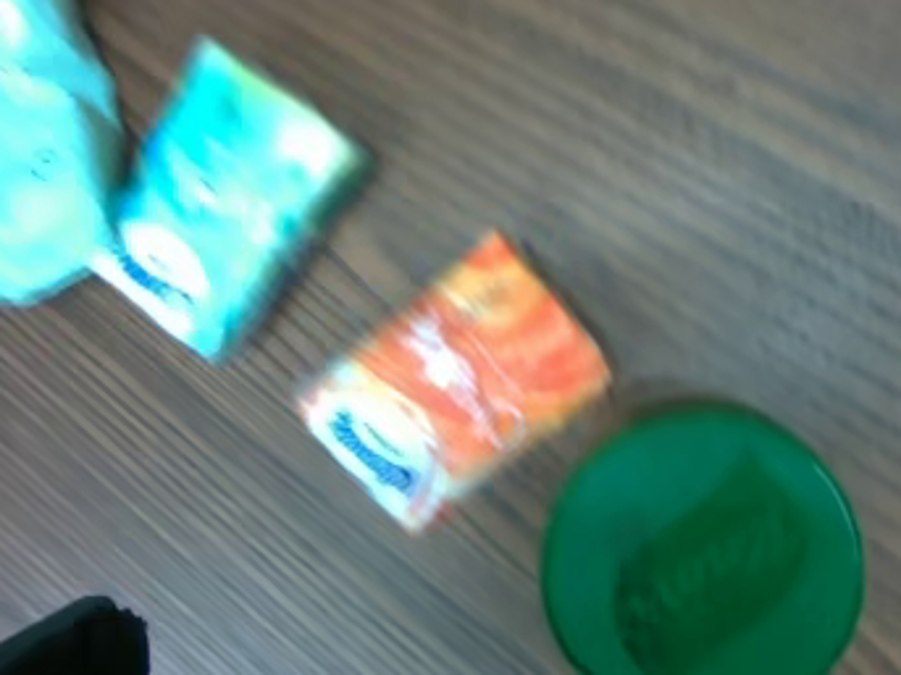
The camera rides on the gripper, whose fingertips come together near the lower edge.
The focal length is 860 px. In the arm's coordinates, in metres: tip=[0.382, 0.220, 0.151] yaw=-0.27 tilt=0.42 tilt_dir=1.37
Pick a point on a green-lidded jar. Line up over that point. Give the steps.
Green-lidded jar: pixel (702, 547)
Where the gripper would land: (582, 505)
Offset right in the image ~ 0.024 m
Offset up in the image ~ -0.008 m
Image right, in the arm's axes = (cos(yaw), sin(yaw)) = (cos(-0.27), sin(-0.27)) = (0.964, -0.267)
Image up, in the arm's axes = (-sin(yaw), cos(yaw)) = (0.267, 0.964)
Move = offset right * image right + offset up * image up = 0.024 * (0.964, -0.267) + (-0.008) * (0.267, 0.964) = (0.021, -0.014) m
Goal = tip + move = (0.382, 0.220) + (0.021, -0.014) = (0.403, 0.206) m
Distance to move = sqrt(0.021**2 + (-0.014)**2) = 0.025 m
Lined up already (within 0.02 m)? 0.025 >= 0.02, so no
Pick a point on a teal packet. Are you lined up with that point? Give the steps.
Teal packet: pixel (248, 169)
Where the gripper would land: (582, 505)
Offset right in the image ~ -0.092 m
Offset up in the image ~ 0.077 m
Image right, in the arm's axes = (cos(yaw), sin(yaw)) = (cos(-0.27), sin(-0.27)) = (0.964, -0.267)
Image up, in the arm's axes = (-sin(yaw), cos(yaw)) = (0.267, 0.964)
Move = offset right * image right + offset up * image up = -0.092 * (0.964, -0.267) + 0.077 * (0.267, 0.964) = (-0.068, 0.099) m
Goal = tip + move = (0.382, 0.220) + (-0.068, 0.099) = (0.314, 0.319) m
Distance to move = sqrt((-0.068)**2 + 0.099**2) = 0.120 m
Lined up (within 0.02 m)? 0.120 >= 0.02, so no
